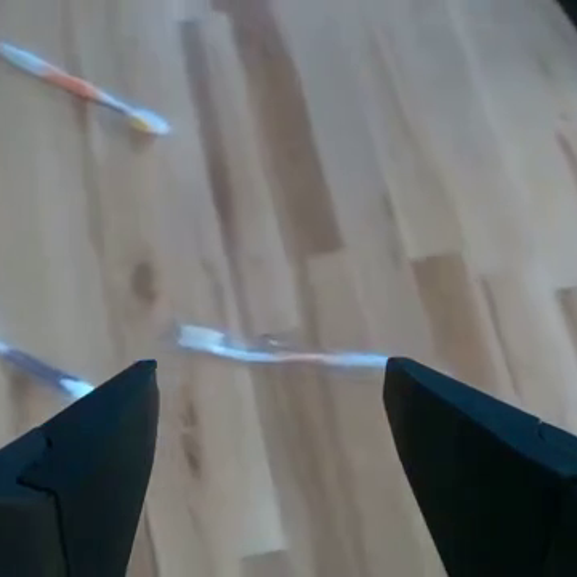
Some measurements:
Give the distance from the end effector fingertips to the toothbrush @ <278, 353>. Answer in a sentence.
The gap from the gripper tips to the toothbrush @ <278, 353> is around 26.8 centimeters.

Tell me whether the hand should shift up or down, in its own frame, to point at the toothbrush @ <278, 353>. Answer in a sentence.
In the end effector's frame, pointing straight at the toothbrush @ <278, 353> requires the gripper to move down.

